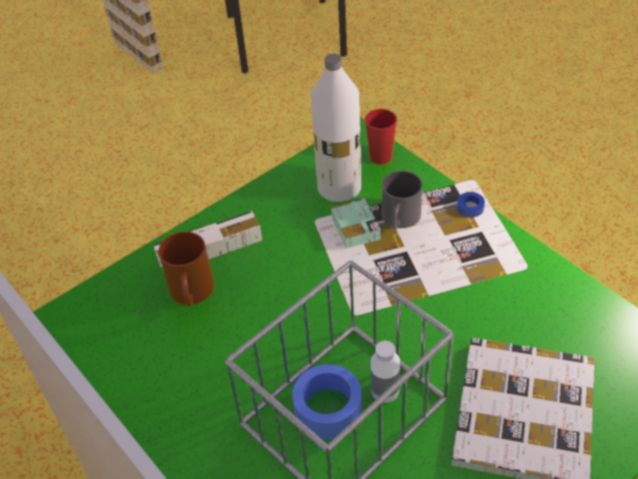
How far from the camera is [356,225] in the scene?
162.5 centimetres

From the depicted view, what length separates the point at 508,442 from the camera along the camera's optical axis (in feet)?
4.30

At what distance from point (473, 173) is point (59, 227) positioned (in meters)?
1.33

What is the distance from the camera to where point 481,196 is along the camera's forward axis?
1672 mm

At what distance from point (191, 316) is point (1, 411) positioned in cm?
101.4

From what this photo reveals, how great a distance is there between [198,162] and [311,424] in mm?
1706

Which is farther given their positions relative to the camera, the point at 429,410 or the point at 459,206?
the point at 459,206

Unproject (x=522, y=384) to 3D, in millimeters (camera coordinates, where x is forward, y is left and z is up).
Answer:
(1379, -328, -233)

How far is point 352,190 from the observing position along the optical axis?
1698mm

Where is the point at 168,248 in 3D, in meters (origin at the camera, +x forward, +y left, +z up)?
(1.539, 0.267, -0.017)

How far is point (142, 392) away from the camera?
4.701ft

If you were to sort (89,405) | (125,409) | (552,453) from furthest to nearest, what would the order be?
(125,409) → (552,453) → (89,405)

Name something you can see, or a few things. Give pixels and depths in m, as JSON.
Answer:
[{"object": "cup", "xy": [381, 135], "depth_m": 1.706}, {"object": "box", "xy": [525, 412], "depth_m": 1.344}, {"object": "bottle", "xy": [336, 133], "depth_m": 1.579}]

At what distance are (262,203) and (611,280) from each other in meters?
1.23

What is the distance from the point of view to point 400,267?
158.5 centimetres

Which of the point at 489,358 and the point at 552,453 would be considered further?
the point at 489,358

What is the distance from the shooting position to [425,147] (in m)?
2.89

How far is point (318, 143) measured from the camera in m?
1.62
